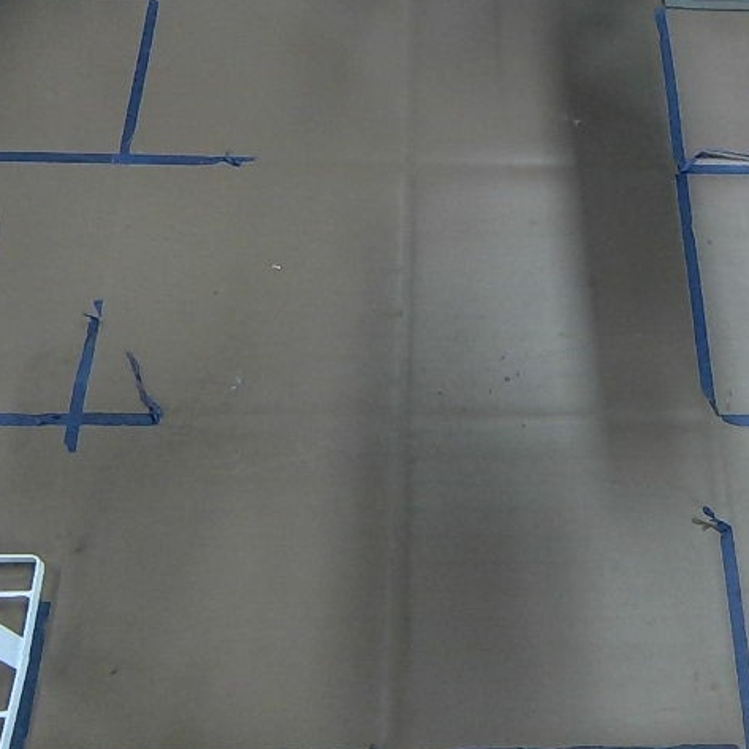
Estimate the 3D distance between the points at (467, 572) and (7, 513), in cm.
33.7
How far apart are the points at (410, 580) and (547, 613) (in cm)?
10.1
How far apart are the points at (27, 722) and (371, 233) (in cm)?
43.8
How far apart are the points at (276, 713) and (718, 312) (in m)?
0.454
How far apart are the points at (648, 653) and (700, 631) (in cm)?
4.2
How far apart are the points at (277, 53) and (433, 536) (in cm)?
47.9
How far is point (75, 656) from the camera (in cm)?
75.6
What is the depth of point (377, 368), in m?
0.871
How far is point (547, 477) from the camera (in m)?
0.835
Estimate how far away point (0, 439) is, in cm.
82.9
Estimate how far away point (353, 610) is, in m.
0.778
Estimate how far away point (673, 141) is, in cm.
99.6
